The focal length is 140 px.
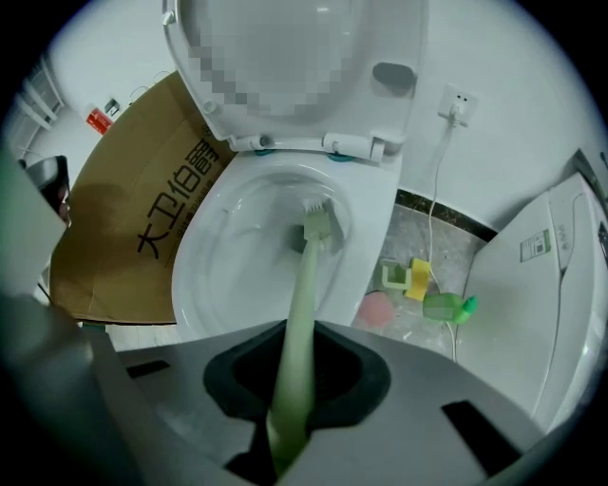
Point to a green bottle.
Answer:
(446, 307)

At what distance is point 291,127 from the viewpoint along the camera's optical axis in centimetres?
18.8

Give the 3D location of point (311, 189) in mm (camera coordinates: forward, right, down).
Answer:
(287, 14, -120)

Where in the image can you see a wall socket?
(462, 103)

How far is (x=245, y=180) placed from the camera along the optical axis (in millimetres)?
278

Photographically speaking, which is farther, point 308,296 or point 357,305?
point 357,305

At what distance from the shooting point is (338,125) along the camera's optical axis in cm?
15.5

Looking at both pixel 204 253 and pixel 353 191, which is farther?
pixel 204 253

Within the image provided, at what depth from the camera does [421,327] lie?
14.89 inches

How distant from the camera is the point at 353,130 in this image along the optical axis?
0.496 ft

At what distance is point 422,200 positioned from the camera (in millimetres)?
458

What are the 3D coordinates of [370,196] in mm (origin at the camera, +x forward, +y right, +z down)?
(177, 88, -67)

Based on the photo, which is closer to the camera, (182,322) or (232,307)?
(182,322)

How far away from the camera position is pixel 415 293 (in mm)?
406

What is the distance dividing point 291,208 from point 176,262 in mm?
286

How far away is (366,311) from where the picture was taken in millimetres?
441

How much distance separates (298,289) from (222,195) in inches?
10.87

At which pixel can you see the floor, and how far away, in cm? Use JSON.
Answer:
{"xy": [424, 242], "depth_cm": 46.9}

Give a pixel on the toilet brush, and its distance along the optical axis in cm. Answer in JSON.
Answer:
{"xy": [302, 285], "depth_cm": 11.5}

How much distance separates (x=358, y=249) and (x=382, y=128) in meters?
0.149

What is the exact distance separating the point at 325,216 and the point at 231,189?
0.690 feet
